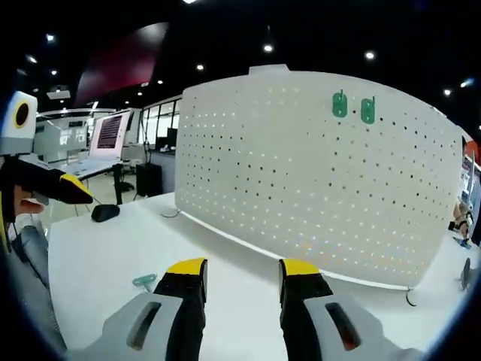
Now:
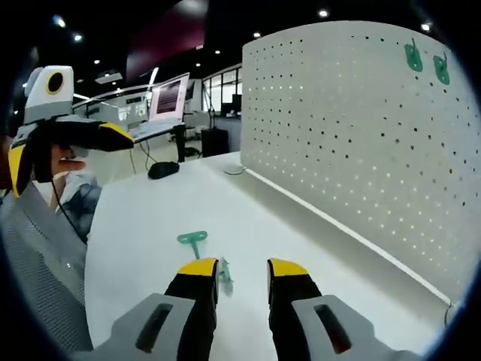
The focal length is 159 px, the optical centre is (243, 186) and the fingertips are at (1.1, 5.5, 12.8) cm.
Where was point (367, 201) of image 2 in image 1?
[304, 235]
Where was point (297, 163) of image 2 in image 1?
[227, 206]
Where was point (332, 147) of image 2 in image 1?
[259, 191]
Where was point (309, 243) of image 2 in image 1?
[255, 277]
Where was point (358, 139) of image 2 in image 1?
[283, 183]
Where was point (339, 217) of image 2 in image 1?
[279, 252]
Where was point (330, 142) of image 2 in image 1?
[257, 187]
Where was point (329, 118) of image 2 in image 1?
[256, 165]
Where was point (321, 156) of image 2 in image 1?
[249, 199]
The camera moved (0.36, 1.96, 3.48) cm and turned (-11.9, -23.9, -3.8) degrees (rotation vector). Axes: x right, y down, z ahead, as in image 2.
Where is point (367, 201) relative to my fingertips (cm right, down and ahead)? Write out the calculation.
Same point in image 1: (304, 235)
Lens distortion: too large to triangulate
Depth ≈ 19.5 cm
Right of the camera ≈ 19.6 cm
Down from the camera ≈ 2.3 cm
Offset = (right, down, depth) - fingertips = (19.6, 2.3, 19.5) - (1.1, 5.5, 12.8) = (18.5, -3.2, 6.7) cm
Would the fingertips close on that exact spot? no
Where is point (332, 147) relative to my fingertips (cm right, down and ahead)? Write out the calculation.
Same point in image 1: (259, 191)
Lens distortion: too large to triangulate
Depth ≈ 22.8 cm
Right of the camera ≈ 14.8 cm
Down from the camera ≈ -6.4 cm
Offset = (right, down, depth) - fingertips = (14.8, -6.4, 22.8) - (1.1, 5.5, 12.8) = (13.7, -11.9, 10.0) cm
Would the fingertips close on that exact spot? no
